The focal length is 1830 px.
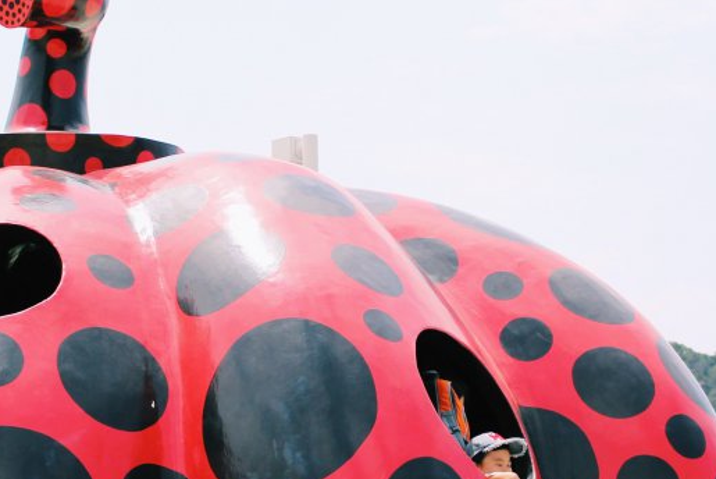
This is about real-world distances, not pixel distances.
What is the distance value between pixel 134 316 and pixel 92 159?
7.65 feet

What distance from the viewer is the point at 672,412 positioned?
1088 centimetres

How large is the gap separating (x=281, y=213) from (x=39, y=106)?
10.2 feet

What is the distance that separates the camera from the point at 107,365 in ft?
29.7

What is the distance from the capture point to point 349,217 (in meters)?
10.3

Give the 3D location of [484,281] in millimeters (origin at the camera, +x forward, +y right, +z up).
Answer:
(11200, 775, -261)

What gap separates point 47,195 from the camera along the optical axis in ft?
33.4

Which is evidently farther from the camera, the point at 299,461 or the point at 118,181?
the point at 118,181

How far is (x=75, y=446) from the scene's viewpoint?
28.6 feet

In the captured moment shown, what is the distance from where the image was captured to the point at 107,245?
32.2ft

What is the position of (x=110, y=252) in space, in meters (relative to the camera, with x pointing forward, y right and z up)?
(9.76, -1.32, -0.07)

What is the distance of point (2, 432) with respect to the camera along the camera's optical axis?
28.2 ft

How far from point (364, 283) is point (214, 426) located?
118 cm

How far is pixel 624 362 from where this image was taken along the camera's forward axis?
1094 cm

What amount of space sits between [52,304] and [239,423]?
1160mm

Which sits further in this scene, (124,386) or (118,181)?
(118,181)

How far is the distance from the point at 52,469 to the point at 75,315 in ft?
3.14

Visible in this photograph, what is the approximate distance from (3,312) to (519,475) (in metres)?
3.51

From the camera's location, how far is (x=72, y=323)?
9.18 metres

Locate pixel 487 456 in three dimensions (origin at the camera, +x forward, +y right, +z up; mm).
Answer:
(9225, 655, -1095)
